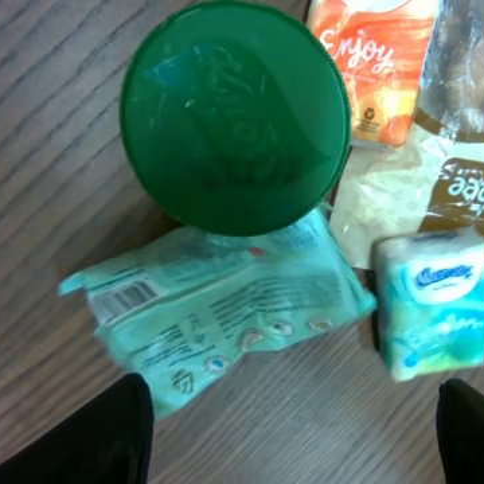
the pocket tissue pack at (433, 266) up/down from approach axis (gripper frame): 23 mm down
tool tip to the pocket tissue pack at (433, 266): 123 mm
